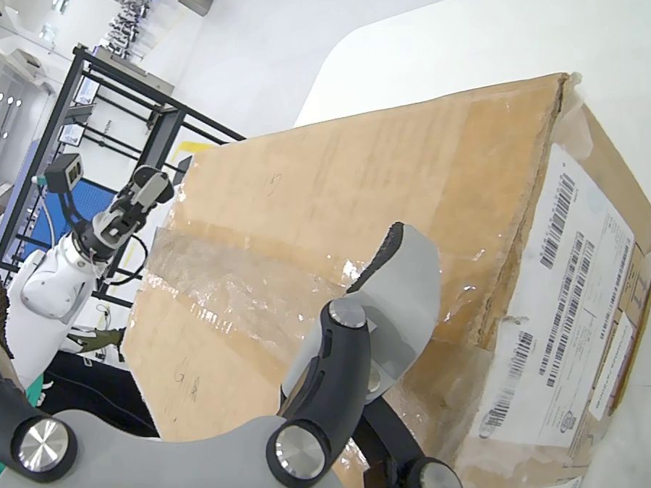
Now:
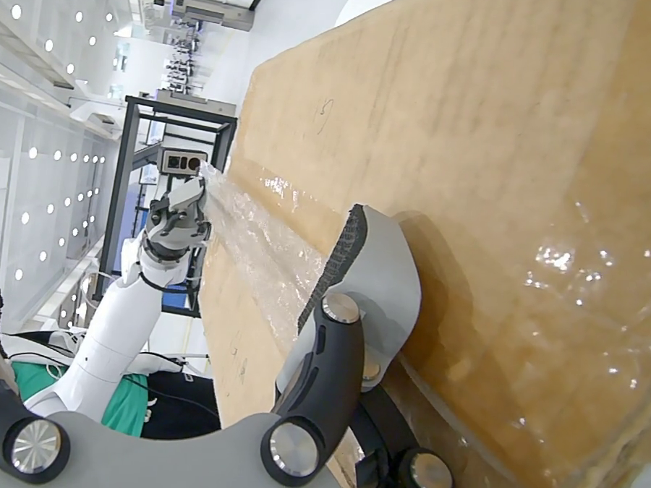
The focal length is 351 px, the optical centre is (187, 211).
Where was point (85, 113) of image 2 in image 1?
[9, 46]
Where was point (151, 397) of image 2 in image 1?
[47, 379]
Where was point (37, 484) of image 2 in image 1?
on the gripper
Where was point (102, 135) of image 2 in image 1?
[23, 76]
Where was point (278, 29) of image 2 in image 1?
[237, 23]
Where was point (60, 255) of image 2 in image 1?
out of view
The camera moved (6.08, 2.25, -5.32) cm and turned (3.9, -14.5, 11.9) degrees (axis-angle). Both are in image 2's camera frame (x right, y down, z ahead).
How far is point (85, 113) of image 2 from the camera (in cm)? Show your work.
Same point in image 1: (9, 46)
Lens distortion: small
Without the rotation = (9, 46) rotated by (-3.9, 14.5, -11.9) degrees = (89, 115)
Parallax in x = 89 - 85 = 4 px, too small to triangulate
Estimated depth ≈ 604.5 cm
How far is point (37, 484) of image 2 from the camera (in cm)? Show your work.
Same point in image 1: it moves with the camera, so can't triangulate
Estimated depth ≈ 5.5 cm
